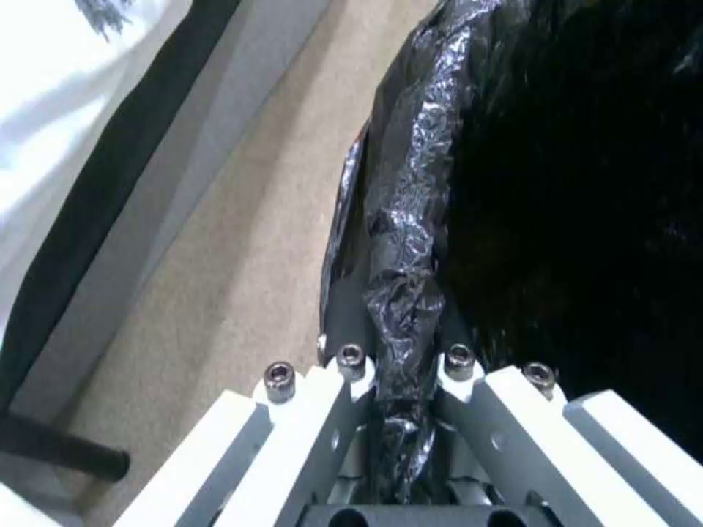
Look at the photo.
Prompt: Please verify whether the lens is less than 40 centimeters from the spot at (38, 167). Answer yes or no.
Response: yes

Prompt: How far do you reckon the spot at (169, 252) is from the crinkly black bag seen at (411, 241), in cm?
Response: roughly 57.8 centimeters

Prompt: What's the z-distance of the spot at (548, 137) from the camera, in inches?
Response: roughly 7.2 inches

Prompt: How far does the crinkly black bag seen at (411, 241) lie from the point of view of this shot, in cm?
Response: roughly 10.8 centimeters

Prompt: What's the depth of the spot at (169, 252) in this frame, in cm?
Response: roughly 58.9 centimeters

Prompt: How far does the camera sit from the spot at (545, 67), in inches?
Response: roughly 6.3 inches

